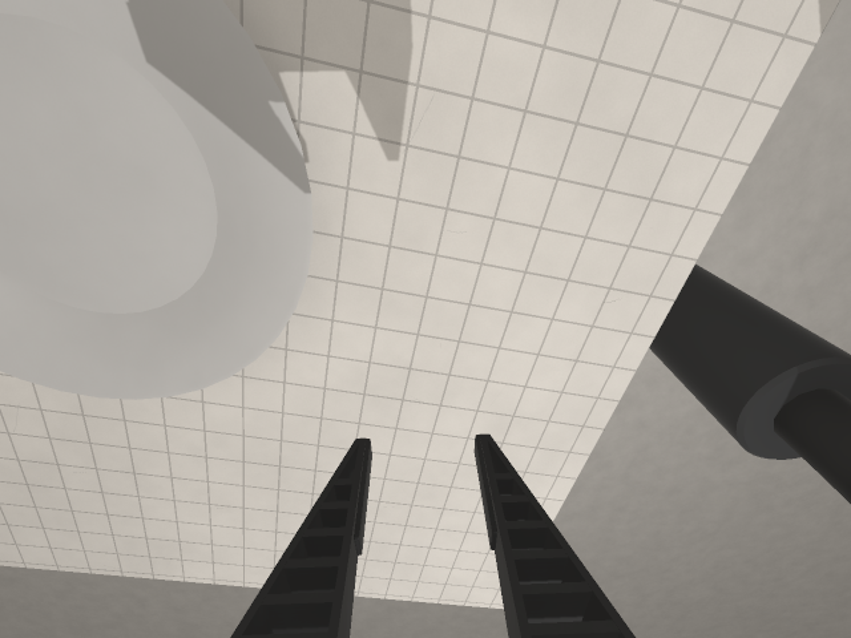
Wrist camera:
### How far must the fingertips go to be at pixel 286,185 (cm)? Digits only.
14.1

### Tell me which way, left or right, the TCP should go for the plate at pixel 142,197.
left

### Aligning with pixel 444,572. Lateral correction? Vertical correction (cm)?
right 2.2, down 29.8

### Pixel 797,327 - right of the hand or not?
yes

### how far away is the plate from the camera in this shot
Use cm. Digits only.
21.1

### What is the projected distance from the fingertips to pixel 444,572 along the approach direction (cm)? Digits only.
11.2

